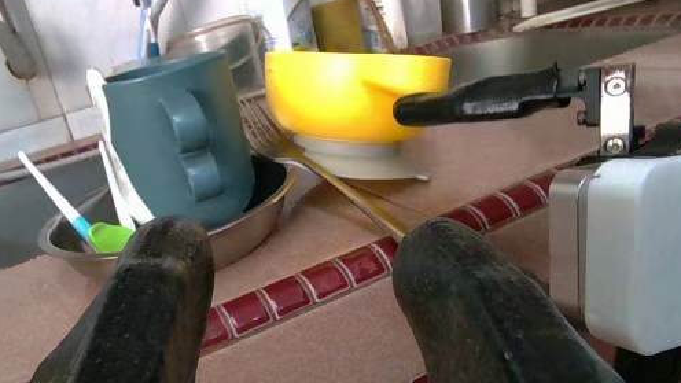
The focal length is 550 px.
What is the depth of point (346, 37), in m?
0.806
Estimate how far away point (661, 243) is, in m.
0.127
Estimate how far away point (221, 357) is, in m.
0.234
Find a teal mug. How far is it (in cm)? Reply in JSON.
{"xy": [176, 124], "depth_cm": 25.4}
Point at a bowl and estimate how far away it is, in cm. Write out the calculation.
Location: (330, 96)
Opposite edges: (355, 142), (358, 54)
Size in the image = √((358 - 355)² + (142 - 54)²) = 88 px
Physical size ≈ 4.7 cm
Distance from the camera = focal length · physical size / size in the image = 550 · 4.7 / 88 = 29.4 cm
